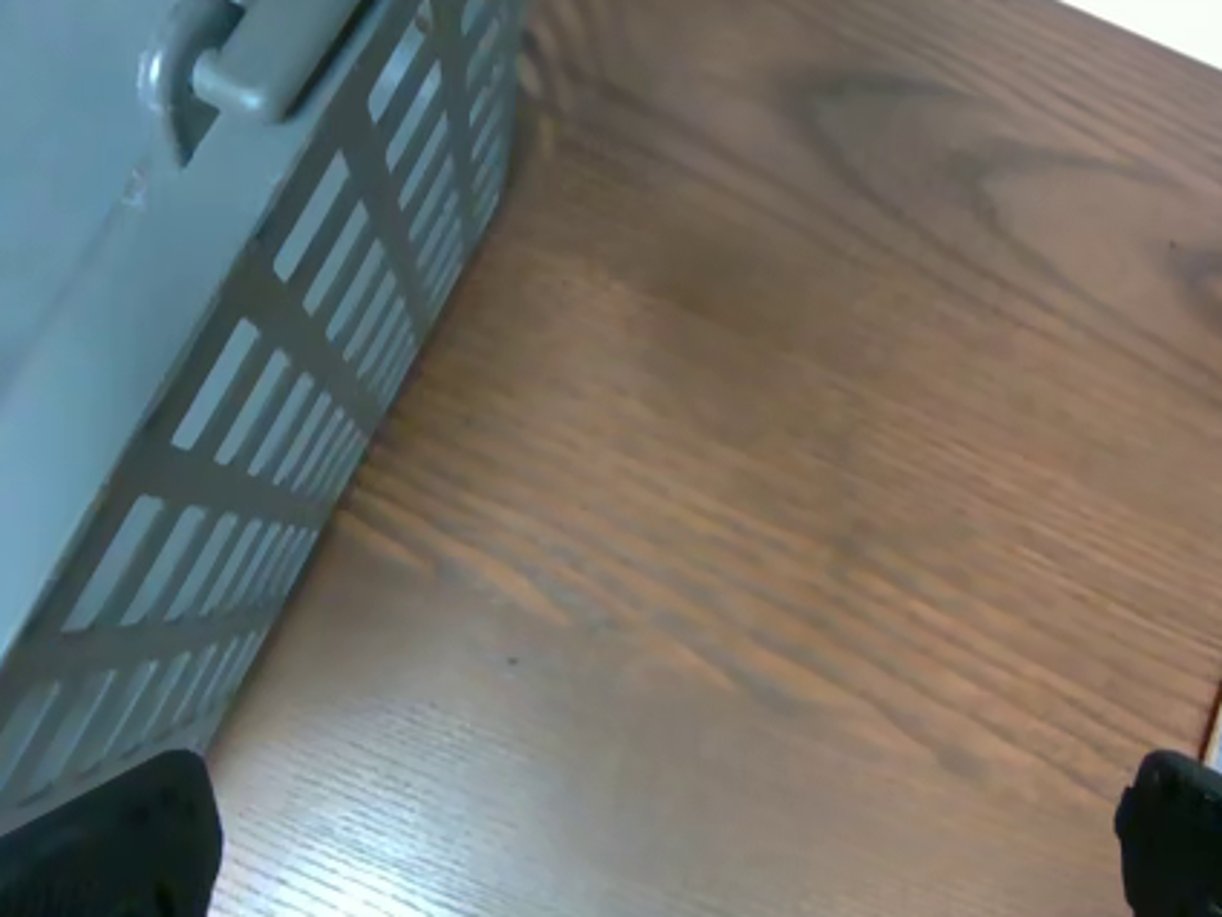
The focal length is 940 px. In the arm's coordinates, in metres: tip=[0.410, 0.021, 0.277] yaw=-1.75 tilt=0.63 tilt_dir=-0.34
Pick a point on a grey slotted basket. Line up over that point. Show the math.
Grey slotted basket: pixel (139, 644)
Where the gripper would land: (572, 678)
Offset right in the picture ≈ -0.098 m
Offset up in the picture ≈ 0.014 m
Picture right, in the arm's axes = (cos(yaw), sin(yaw)) = (cos(-1.75), sin(-1.75)) = (-0.178, -0.984)
Picture up, in the arm's axes = (-sin(yaw), cos(yaw)) = (0.984, -0.178)
Move = offset right × picture right + offset up × picture up = -0.098 × (-0.178, -0.984) + 0.014 × (0.984, -0.178) = (0.031, 0.094) m
Goal = tip + move = (0.410, 0.021) + (0.031, 0.094) = (0.441, 0.115) m
Length of the move = √(0.031² + 0.094²) = 0.099 m
Already lined up (within 0.02 m)? 0.099 ≥ 0.02, so no
